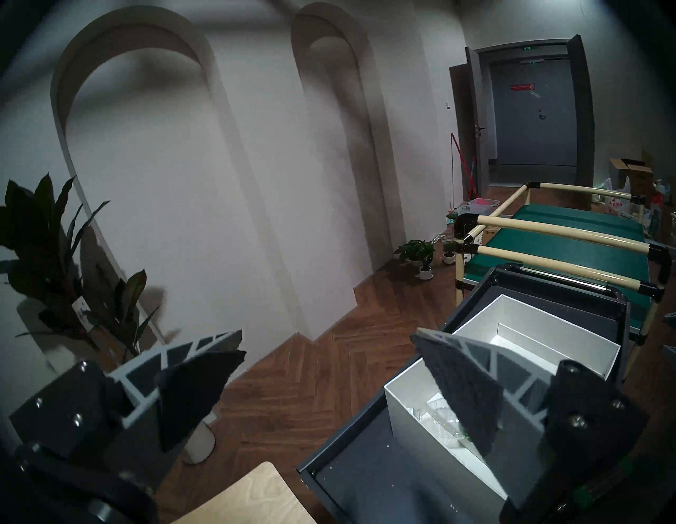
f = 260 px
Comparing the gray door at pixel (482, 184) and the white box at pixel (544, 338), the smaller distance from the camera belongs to the white box.
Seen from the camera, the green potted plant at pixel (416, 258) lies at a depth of 232 cm.
